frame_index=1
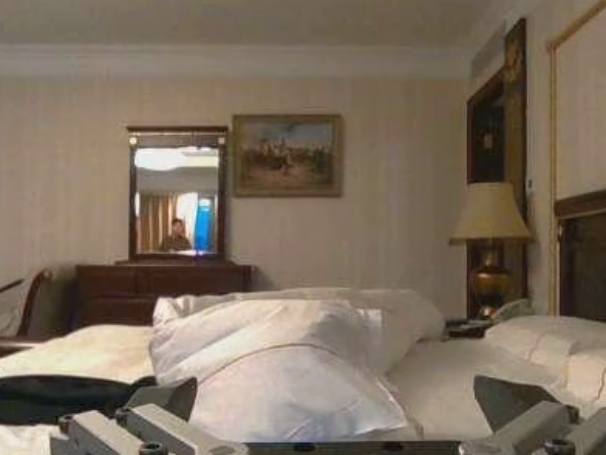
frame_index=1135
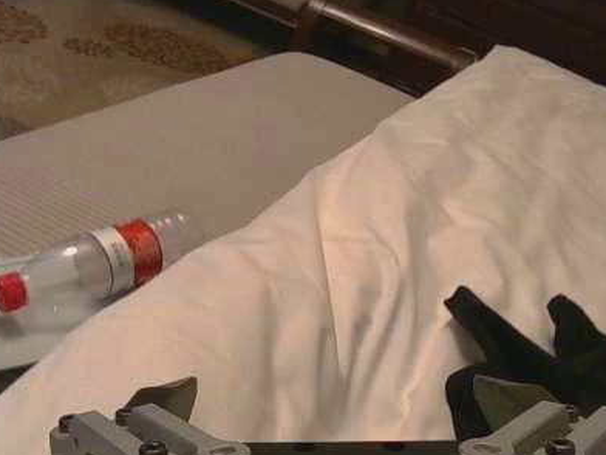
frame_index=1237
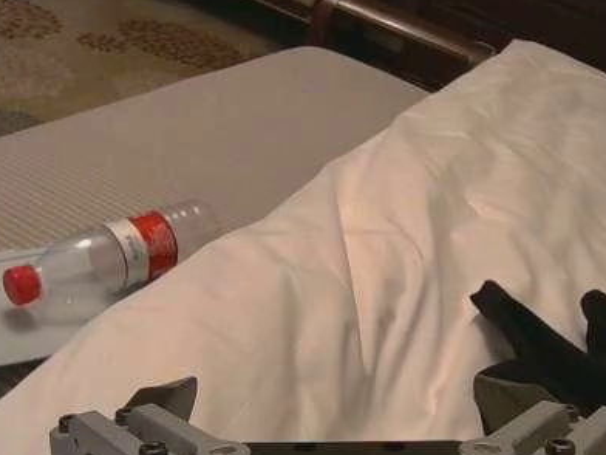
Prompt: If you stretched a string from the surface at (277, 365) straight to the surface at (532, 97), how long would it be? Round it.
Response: 0.9m.

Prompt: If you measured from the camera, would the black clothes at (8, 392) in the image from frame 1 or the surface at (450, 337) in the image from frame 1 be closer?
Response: The black clothes at (8, 392) in the image from frame 1.

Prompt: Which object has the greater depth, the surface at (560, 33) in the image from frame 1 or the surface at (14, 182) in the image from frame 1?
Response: The surface at (14, 182) in the image from frame 1.

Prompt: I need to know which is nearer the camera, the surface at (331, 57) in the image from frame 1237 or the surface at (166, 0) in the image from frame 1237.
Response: The surface at (331, 57) in the image from frame 1237.

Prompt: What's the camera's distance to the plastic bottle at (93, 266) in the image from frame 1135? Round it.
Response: 0.6m.

